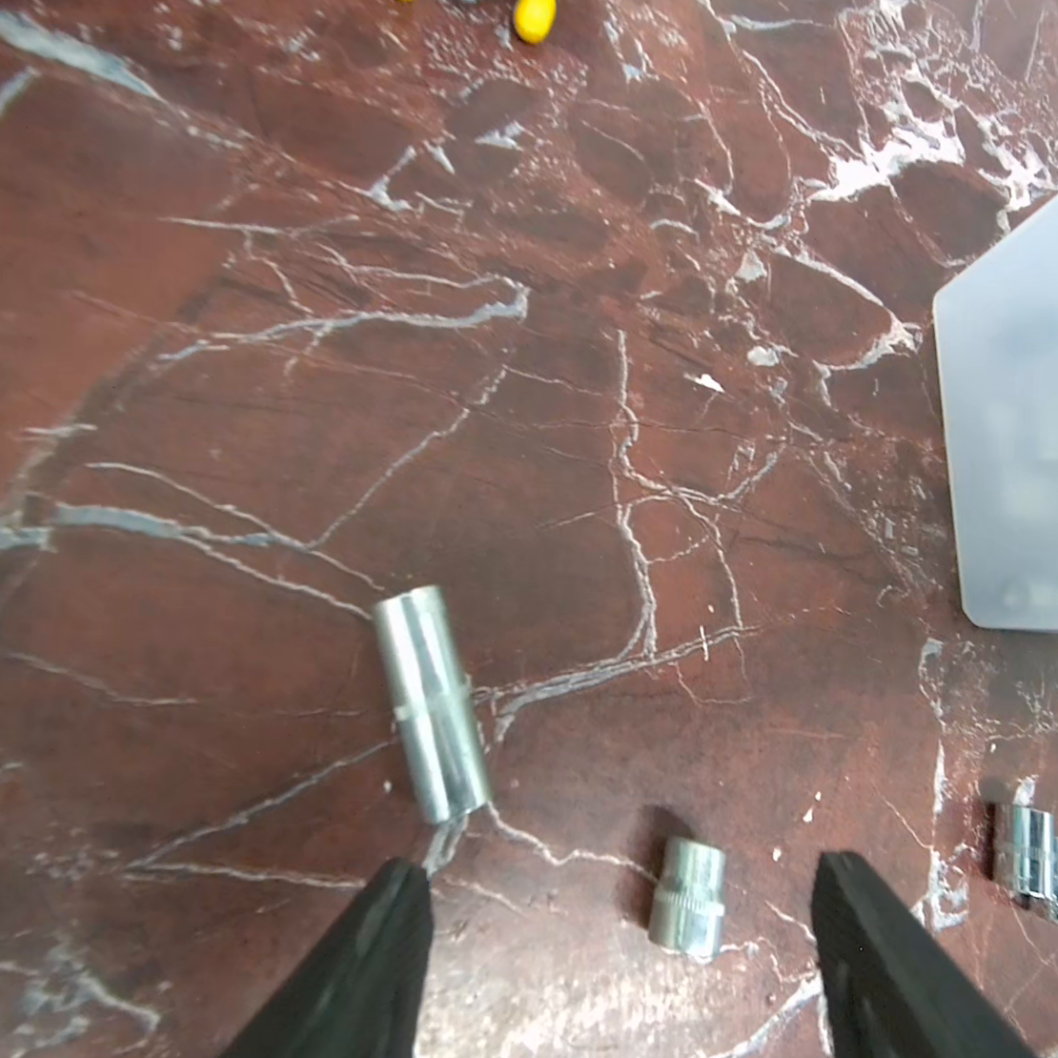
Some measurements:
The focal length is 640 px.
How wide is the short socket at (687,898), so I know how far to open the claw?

1.8 cm.

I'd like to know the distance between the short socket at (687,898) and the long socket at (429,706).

7.9 cm.

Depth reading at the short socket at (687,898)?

15.9 cm.

